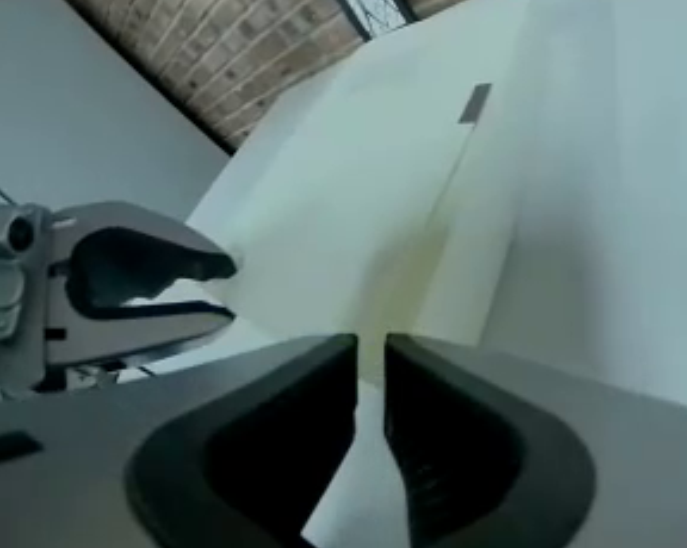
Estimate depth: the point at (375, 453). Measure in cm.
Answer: 20.1 cm
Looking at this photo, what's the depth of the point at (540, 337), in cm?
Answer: 16.8 cm
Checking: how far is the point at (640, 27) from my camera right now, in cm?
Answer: 18.2 cm
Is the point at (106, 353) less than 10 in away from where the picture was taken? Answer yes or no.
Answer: yes
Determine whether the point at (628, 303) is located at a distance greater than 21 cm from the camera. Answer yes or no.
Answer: no
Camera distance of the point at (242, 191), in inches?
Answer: 22.8 in
